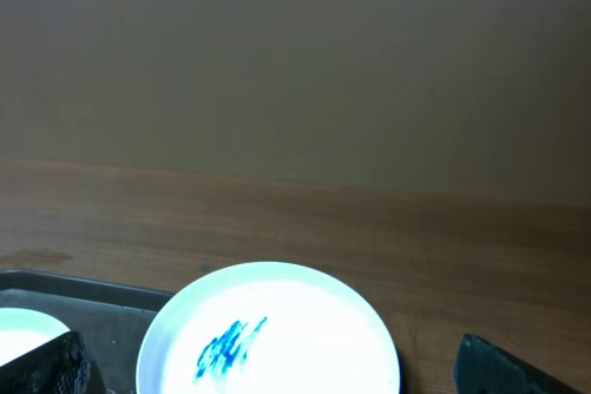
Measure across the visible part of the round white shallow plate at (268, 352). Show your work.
Real size ≈ 18.6 cm
Opposite edges: (143, 343), (392, 343)
Size in pixels = 392 − 143 = 249 px
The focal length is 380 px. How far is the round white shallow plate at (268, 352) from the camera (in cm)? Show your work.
Distance from the camera = focal length × real size / size in pixels = 380 × 18.6 / 249 = 28.4 cm
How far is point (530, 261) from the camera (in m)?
0.450
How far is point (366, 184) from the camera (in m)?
0.616
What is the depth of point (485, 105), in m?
0.532
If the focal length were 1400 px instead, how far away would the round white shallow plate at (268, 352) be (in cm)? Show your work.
Distance from the camera = focal length × real size / size in pixels = 1400 × 18.6 / 249 = 104.6 cm
